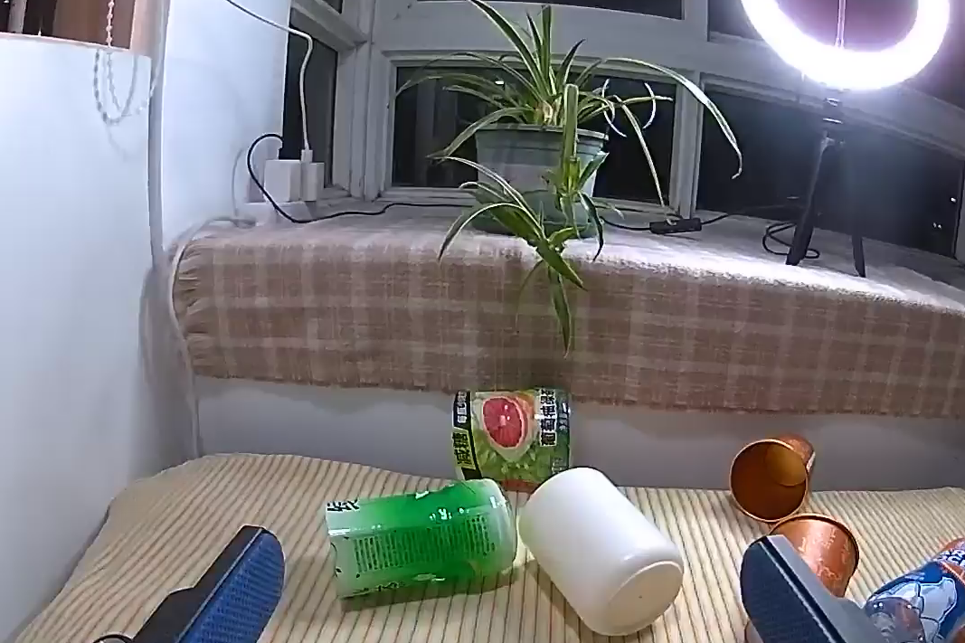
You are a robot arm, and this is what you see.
1. Suppose someone exchanges the positions of the green bottle at pixel 447,534 and the white cup; where would the green bottle at pixel 447,534 sit relative to the white cup in the photo, right or left?
right
2. After rotating the frame by 180°, which direction from the white cup, right or left, would you look to find the green bottle at pixel 447,534?
right
